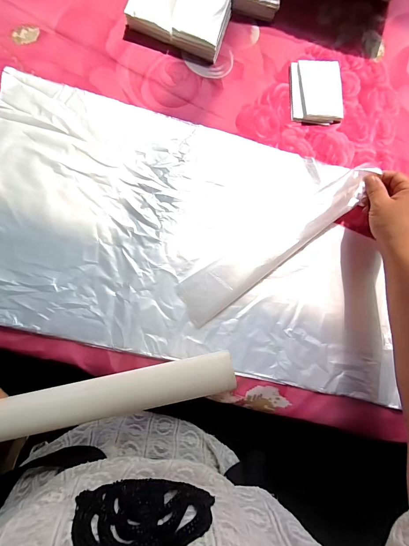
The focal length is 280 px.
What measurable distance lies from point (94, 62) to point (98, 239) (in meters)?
0.239

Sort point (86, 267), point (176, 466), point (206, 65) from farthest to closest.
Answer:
point (206, 65) > point (86, 267) > point (176, 466)

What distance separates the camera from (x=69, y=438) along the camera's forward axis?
35.5 centimetres

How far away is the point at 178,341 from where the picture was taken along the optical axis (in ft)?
1.157

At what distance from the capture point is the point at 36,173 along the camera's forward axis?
1.152 ft

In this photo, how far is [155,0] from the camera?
0.372 metres

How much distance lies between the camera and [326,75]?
0.408 meters

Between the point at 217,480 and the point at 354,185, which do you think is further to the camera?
the point at 354,185

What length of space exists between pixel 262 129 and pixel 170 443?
0.432 meters

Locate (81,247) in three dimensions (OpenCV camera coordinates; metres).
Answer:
(-0.152, -0.031, 0.353)

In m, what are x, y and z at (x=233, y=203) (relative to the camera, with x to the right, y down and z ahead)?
(0.039, -0.093, 0.380)

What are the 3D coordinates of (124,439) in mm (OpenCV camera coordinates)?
(-95, 200, 341)

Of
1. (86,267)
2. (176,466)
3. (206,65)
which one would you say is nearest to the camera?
(176,466)

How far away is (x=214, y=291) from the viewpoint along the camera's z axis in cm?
35.9

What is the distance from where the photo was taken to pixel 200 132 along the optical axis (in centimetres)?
38.4

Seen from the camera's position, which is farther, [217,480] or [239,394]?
[239,394]

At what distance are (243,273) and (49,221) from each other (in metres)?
0.249

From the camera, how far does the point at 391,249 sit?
326mm

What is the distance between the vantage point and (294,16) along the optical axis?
1.379 ft

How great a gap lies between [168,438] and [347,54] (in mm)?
602

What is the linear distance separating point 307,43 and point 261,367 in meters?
0.473

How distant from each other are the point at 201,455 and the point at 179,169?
1.197 feet

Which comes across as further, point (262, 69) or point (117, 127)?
point (262, 69)
